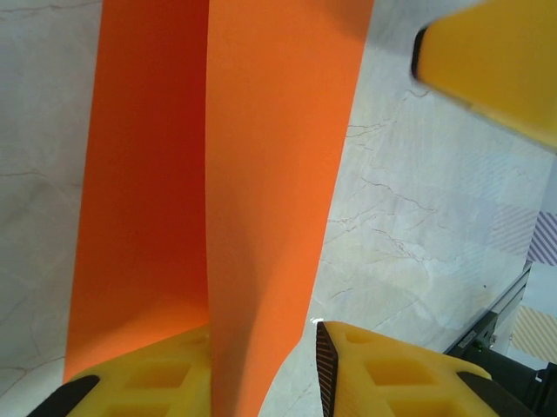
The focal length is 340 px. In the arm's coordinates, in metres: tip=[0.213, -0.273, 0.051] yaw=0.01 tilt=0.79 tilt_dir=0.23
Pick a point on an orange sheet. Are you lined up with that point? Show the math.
Orange sheet: at (140, 281)
Going straight down, the gripper lands at: (207, 293)
Offset right in the image ~ -0.021 m
Offset up in the image ~ 0.012 m
Image right, in the arm's axes = (cos(yaw), sin(yaw)) = (cos(0.01), sin(0.01)) = (1.000, 0.010)
Image up, in the arm's axes = (-sin(yaw), cos(yaw)) = (-0.010, 1.000)
Move = offset right * image right + offset up * image up = -0.021 * (1.000, 0.010) + 0.012 * (-0.010, 1.000) = (-0.021, 0.012) m
Goal = tip + move = (0.213, -0.273) + (-0.021, 0.012) = (0.192, -0.261) m
Length of the move = sqrt((-0.021)**2 + 0.012**2) = 0.024 m
Lined up (within 0.02 m)? 0.024 >= 0.02, so no
